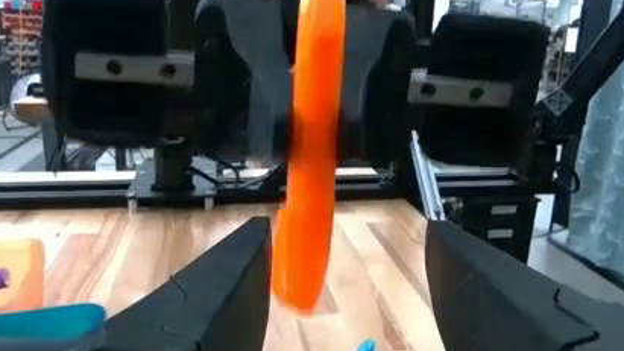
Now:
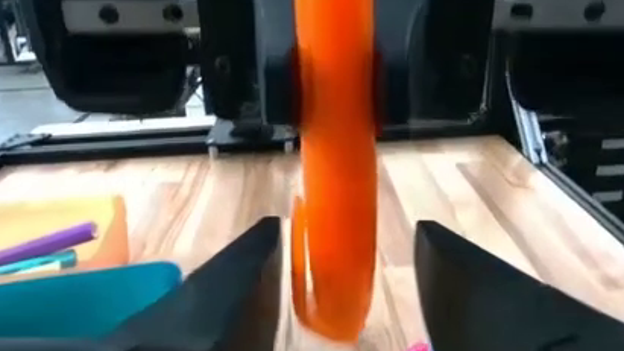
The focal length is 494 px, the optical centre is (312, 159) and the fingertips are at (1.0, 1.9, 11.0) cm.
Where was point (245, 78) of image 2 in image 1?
[227, 126]
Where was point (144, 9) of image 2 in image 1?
[144, 66]
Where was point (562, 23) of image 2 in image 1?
[455, 100]
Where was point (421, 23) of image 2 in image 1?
[364, 96]
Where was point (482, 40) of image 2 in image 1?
[401, 107]
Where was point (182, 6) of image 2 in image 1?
[176, 67]
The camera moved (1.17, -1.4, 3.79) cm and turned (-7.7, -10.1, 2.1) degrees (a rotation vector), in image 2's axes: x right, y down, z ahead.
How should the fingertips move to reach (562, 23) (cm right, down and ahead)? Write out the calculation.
Match in image 1: (455, 100)
Lens distortion: too large to triangulate
Depth ≈ 13.8 cm
Right of the camera = (x − centre x) × depth ÷ focal length = (562 − 312) × 13.8 ÷ 494 = 7.0 cm
Down from the camera = (y − centre y) × depth ÷ focal length = (23 − 159) × 13.8 ÷ 494 = -3.8 cm
Offset = (right, down, depth) − fingertips = (7.0, -3.8, 13.8) − (1.0, 1.9, 11.0) = (6.0, -5.7, 2.8) cm
Between the fingers? no
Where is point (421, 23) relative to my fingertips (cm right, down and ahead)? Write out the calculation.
Match in image 1: (364, 96)
Lens distortion: too large to triangulate
Depth ≈ 9.1 cm
Right of the camera = (x − centre x) × depth ÷ focal length = (421 − 312) × 9.1 ÷ 494 = 2.0 cm
Down from the camera = (y − centre y) × depth ÷ focal length = (23 − 159) × 9.1 ÷ 494 = -2.5 cm
Offset = (right, down, depth) − fingertips = (2.0, -2.5, 9.1) − (1.0, 1.9, 11.0) = (1.0, -4.4, -1.9) cm
Between the fingers? no
